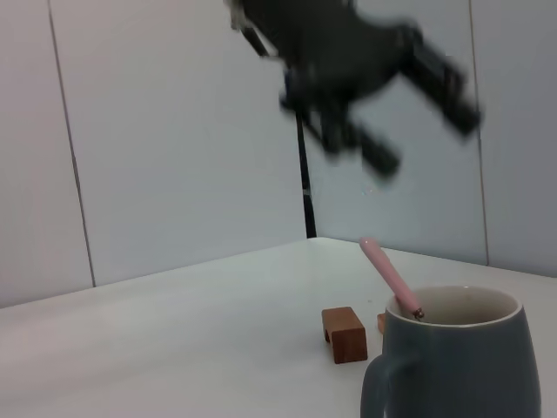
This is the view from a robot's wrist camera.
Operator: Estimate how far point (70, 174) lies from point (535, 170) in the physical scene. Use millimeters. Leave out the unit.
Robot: 668
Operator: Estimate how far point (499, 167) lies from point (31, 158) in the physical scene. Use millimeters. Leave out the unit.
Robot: 670
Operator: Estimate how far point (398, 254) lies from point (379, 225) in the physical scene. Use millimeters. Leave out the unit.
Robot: 80
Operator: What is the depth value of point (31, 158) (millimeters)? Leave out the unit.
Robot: 804
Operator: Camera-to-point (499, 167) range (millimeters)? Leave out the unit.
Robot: 680
